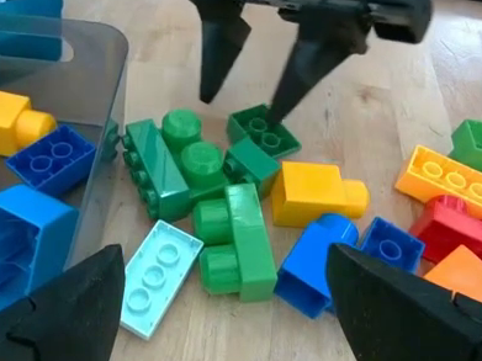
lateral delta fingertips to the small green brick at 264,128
About 4.4 cm to the right, I think.

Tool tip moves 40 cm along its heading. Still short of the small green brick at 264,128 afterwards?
No

